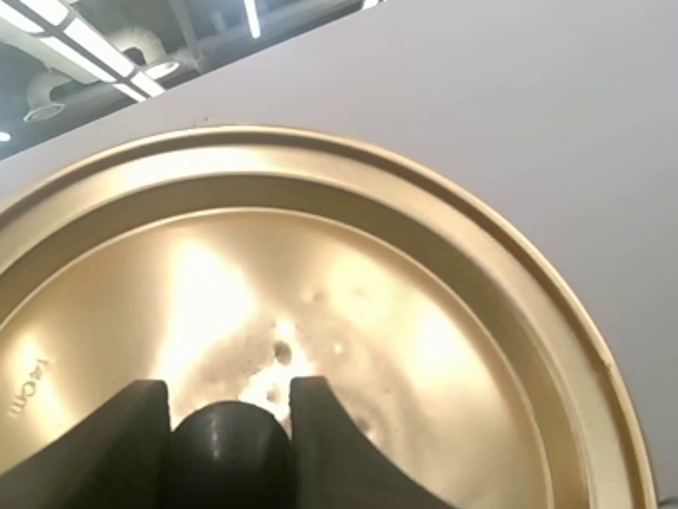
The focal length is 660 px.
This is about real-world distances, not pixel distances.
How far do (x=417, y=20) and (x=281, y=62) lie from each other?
123 millimetres

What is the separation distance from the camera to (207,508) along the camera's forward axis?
0.111 m

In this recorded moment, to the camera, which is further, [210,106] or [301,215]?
[210,106]

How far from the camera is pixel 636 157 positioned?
59.0 centimetres

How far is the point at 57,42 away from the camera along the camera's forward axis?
326.2 cm

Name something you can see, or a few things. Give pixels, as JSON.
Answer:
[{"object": "lid", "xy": [432, 348]}]

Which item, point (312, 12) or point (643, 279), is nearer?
point (643, 279)

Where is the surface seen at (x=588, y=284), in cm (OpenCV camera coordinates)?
(22.3, 2.7, 59.6)

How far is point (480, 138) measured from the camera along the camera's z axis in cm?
58.1

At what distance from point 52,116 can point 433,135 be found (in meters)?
4.055

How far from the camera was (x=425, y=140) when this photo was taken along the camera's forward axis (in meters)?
0.578

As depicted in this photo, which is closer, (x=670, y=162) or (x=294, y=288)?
(x=294, y=288)

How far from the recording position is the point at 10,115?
13.235ft

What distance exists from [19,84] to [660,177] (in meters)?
4.251

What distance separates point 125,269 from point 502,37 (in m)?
0.498

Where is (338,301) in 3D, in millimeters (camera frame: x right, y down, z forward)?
(0, 12, 160)

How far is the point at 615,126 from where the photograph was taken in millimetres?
587

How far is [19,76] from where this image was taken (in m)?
3.970
